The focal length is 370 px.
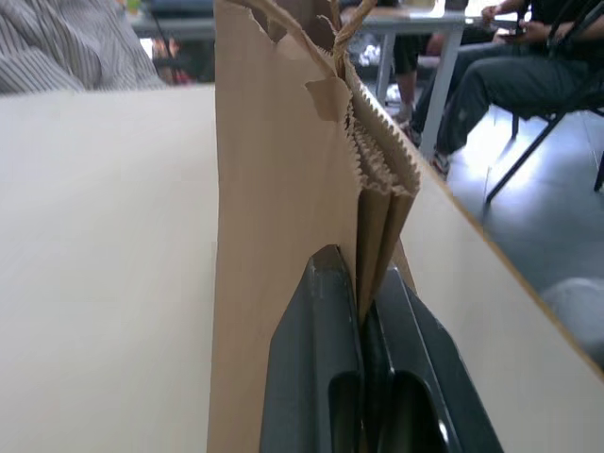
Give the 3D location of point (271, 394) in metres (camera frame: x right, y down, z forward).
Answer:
(-0.005, 0.027, 0.061)

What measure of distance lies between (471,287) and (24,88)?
789mm

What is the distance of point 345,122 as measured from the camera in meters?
0.079

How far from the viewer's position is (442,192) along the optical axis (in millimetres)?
356

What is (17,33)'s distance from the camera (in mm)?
653

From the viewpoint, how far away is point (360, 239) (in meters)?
0.070

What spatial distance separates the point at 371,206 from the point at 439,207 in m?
0.295

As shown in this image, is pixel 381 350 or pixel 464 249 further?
pixel 464 249

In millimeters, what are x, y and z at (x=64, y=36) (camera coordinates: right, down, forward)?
(-461, -379, 723)

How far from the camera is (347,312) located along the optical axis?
6.5 centimetres

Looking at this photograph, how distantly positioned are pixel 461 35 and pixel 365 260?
4.223ft

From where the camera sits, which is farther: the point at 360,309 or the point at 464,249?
the point at 464,249

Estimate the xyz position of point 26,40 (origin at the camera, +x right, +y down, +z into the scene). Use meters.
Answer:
(-0.494, -0.344, 0.669)

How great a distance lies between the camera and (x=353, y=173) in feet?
0.234

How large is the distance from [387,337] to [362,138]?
4.0 cm

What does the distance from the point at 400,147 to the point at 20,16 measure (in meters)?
0.847

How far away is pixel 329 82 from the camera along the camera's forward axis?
0.081m

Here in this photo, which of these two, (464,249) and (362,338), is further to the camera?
(464,249)

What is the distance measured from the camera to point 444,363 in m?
0.062

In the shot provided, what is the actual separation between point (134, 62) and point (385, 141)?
98.1 cm

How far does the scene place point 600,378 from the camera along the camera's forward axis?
20.8cm
